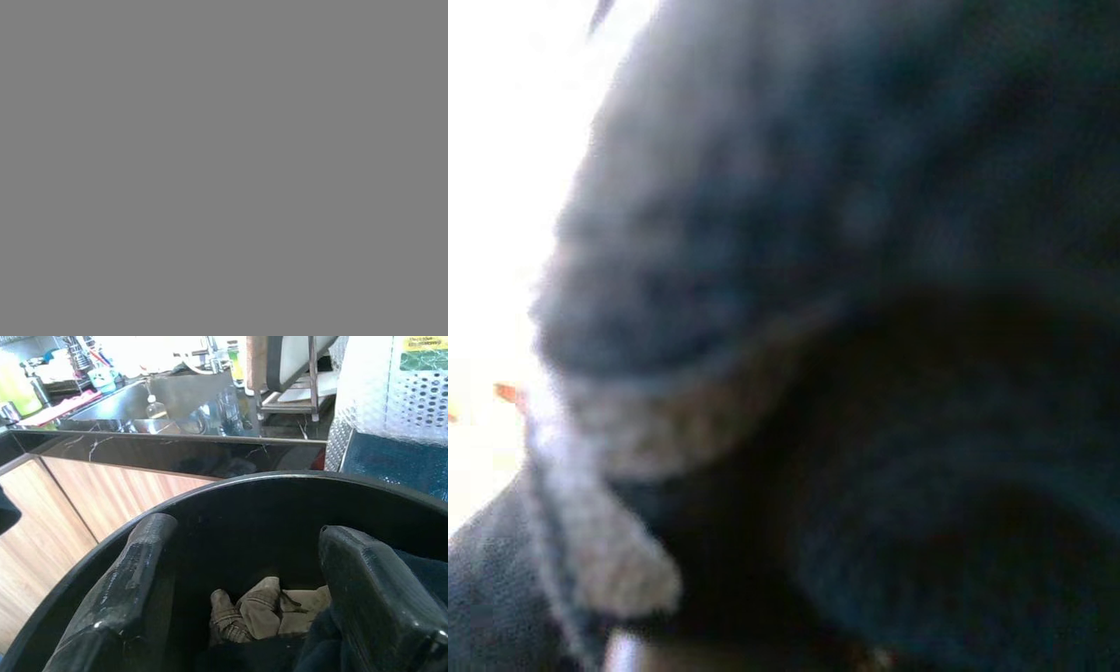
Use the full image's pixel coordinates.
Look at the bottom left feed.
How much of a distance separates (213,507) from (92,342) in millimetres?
1263

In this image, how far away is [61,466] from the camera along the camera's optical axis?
3.313ft

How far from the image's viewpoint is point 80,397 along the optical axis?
3.775 feet

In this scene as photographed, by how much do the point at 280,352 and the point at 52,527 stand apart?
1.05 metres

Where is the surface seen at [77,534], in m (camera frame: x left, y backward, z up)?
(0.589, -1.161, -0.121)

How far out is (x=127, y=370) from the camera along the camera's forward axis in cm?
127.2

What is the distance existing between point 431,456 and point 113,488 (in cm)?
85.5

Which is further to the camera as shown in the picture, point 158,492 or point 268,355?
point 158,492

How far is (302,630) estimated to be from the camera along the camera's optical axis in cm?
27.7

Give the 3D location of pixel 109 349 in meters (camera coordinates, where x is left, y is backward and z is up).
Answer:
(0.496, -1.245, 0.671)

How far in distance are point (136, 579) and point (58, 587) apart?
0.20 metres

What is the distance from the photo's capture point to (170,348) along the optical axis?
1092 millimetres

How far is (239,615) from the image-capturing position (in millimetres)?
297

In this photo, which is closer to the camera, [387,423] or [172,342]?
[387,423]

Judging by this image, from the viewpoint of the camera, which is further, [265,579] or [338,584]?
[265,579]

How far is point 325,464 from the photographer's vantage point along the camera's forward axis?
0.42m

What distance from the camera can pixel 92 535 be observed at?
121.2 cm
